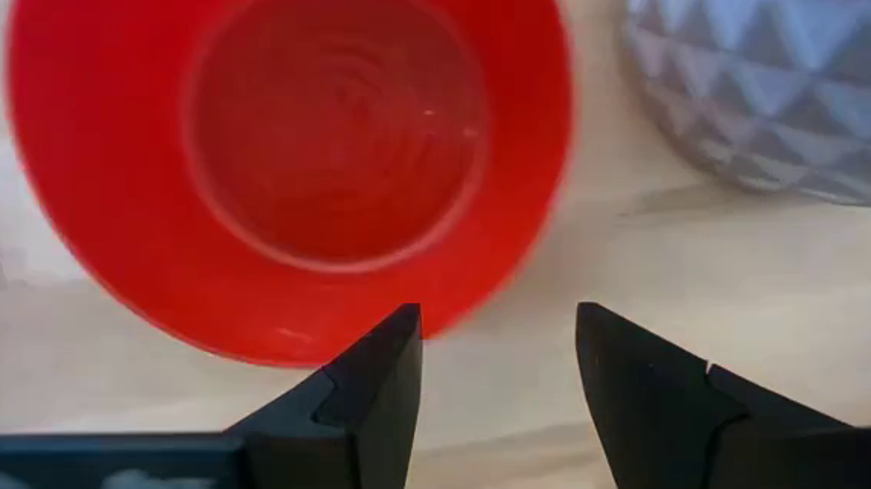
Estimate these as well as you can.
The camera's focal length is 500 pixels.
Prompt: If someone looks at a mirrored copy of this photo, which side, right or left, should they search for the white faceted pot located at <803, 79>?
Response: Left.

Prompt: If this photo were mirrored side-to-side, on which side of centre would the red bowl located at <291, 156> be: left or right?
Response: Right.

